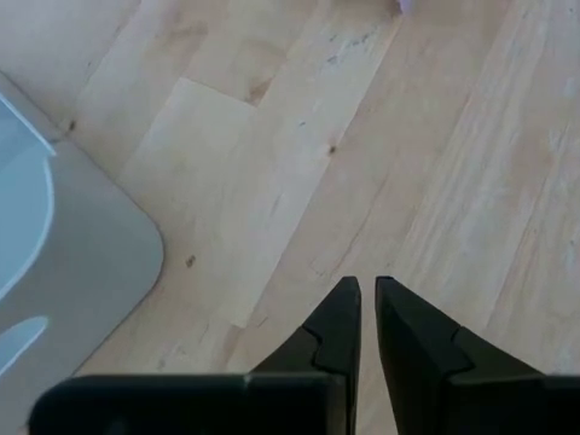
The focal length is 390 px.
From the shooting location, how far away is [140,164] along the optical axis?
20.3 centimetres

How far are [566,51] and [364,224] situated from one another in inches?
5.18

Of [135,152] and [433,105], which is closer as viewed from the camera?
[433,105]

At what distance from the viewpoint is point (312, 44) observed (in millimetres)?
203

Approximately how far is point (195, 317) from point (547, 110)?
0.189 m

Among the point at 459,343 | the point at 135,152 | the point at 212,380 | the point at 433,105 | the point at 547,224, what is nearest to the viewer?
the point at 212,380

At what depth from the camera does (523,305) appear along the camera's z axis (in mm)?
155

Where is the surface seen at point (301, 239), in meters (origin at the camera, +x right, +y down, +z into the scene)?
(0.006, 0.010, 0.179)

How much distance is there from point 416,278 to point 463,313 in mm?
24

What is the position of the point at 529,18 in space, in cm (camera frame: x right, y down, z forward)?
(12.1, -10.0, 18.6)

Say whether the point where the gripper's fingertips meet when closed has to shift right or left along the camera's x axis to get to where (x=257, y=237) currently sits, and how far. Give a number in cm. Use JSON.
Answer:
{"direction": "left", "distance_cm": 3.5}

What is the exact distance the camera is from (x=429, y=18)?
195mm

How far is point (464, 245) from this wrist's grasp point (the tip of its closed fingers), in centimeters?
8.1

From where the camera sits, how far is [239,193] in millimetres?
190

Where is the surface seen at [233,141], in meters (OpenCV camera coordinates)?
(-0.027, -0.037, 0.197)

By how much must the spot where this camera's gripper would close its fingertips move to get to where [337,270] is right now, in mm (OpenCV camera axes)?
(1, 3, 65)

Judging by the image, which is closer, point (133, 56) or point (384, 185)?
point (384, 185)

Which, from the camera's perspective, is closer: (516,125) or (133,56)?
(516,125)

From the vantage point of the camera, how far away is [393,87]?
0.189 m

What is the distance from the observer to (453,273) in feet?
0.536

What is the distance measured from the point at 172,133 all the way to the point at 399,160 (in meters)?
0.114

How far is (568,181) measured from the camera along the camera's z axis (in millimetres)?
164

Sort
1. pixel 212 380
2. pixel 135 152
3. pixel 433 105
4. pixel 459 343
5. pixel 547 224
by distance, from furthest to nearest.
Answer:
pixel 135 152
pixel 433 105
pixel 547 224
pixel 459 343
pixel 212 380

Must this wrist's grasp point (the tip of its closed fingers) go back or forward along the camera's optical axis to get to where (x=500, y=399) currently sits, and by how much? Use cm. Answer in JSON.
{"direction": "back", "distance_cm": 6.7}

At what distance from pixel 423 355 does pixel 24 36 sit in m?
0.272

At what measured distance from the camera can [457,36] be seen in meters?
0.190

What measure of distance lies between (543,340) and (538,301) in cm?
1.6
